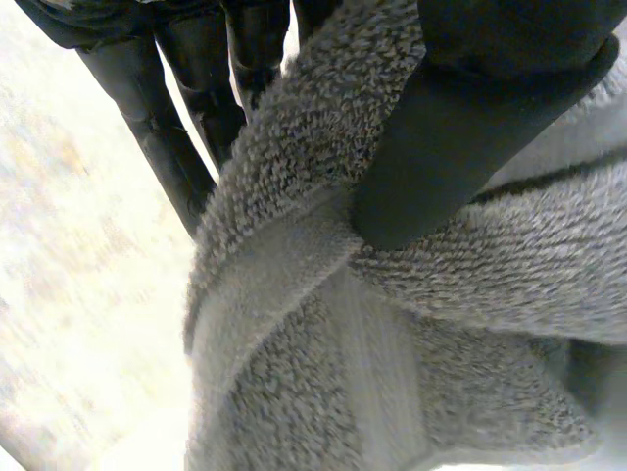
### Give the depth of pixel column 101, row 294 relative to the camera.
59.9 centimeters

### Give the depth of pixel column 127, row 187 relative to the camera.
60.8 centimeters

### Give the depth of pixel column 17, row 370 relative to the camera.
56.5 centimeters

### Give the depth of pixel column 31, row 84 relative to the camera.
56.4 centimeters

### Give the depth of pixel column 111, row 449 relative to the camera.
60.6 centimeters

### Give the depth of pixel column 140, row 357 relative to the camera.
61.8 centimeters

